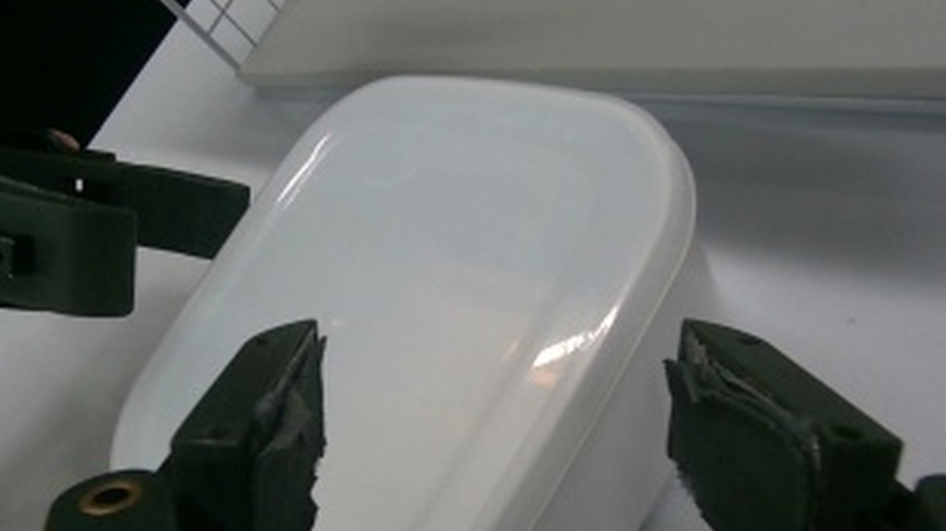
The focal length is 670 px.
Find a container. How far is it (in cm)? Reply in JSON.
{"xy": [468, 227], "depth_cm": 13.2}
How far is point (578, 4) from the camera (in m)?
0.222
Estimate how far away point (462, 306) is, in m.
0.124
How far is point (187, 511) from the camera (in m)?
0.074
